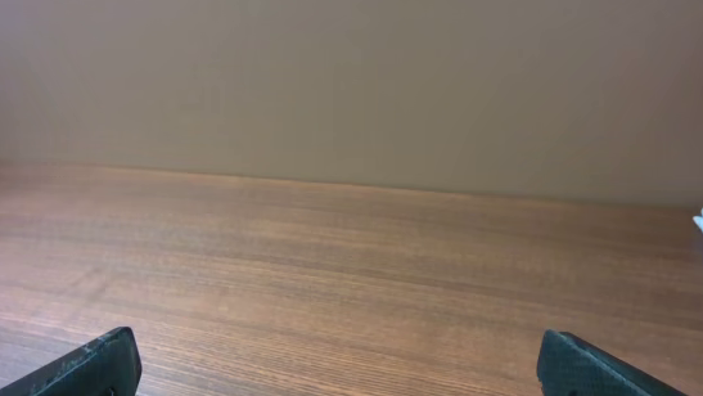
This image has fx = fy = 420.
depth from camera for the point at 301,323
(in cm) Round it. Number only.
38
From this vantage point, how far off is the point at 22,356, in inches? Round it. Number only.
14
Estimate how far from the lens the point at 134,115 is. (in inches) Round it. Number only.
27
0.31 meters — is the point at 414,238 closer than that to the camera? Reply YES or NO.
NO.
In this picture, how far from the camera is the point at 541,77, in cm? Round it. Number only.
51
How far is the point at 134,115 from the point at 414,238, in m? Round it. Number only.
0.52
